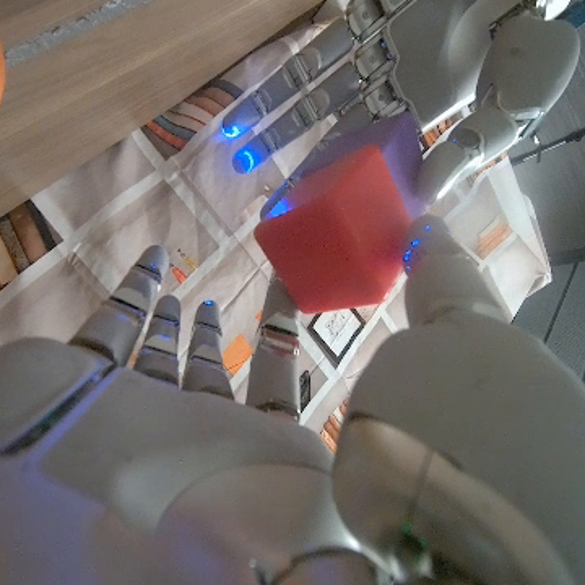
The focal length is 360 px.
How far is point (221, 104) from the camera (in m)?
0.603
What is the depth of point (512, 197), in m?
0.929
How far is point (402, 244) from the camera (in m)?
0.140
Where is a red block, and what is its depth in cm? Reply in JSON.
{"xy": [332, 242], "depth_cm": 12.5}
